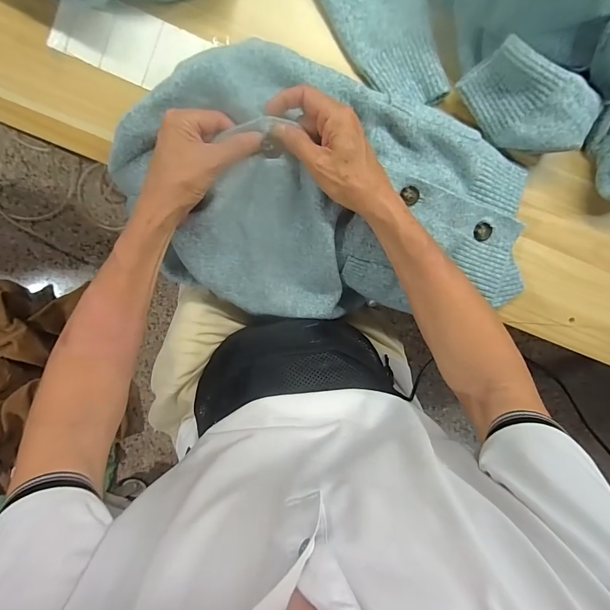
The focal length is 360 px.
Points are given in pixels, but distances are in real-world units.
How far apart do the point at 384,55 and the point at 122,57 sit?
0.298 metres

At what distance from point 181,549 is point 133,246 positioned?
0.257 meters

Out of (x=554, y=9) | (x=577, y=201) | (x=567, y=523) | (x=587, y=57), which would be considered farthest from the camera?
(x=577, y=201)

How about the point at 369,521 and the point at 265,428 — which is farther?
the point at 265,428

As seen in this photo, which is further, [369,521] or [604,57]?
[604,57]

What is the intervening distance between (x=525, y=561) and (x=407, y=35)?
49.7cm

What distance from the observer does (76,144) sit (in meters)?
0.453

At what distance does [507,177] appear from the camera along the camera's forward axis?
0.424 metres

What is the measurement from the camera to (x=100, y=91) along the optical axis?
42.6 cm

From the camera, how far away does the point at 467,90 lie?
1.345 feet

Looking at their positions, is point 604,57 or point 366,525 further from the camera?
point 604,57

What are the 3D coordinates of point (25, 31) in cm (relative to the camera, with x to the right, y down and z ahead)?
(-31.4, -30.8, 41.0)

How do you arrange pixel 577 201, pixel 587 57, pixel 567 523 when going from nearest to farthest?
1. pixel 567 523
2. pixel 587 57
3. pixel 577 201

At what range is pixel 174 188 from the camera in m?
0.357

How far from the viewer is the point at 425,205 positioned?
0.423m

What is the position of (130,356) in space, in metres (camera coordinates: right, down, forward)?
(-0.177, 0.052, 0.370)

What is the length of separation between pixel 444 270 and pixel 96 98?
444 mm

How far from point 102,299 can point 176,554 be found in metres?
0.222

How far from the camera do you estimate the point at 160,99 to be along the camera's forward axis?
14.55 inches

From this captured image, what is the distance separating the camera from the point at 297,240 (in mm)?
433

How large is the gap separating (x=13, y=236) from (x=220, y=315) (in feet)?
3.277

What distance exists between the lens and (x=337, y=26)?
0.408 m

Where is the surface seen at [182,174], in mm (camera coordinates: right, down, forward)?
(-120, -127, 356)
